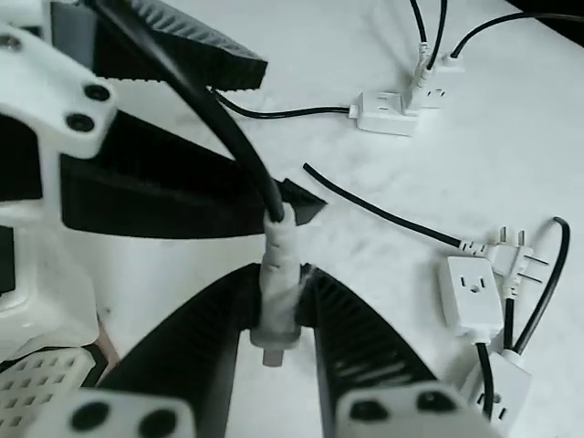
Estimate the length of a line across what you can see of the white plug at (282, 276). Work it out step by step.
True size ~ 1.2 cm
Edges: (260, 274), (300, 279)
Size in the image = sqrt((300 - 260)**2 + (279 - 274)**2) = 40 px
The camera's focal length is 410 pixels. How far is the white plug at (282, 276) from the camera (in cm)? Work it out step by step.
Depth = focal length * true size / size in the image = 410 * 1.2 / 40 = 12.3 cm
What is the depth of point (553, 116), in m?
0.368
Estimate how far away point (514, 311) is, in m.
0.271
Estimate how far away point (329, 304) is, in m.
0.113
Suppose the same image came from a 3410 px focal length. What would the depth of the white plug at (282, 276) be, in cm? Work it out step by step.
Depth = focal length * true size / size in the image = 3410 * 1.2 / 40 = 102.3 cm
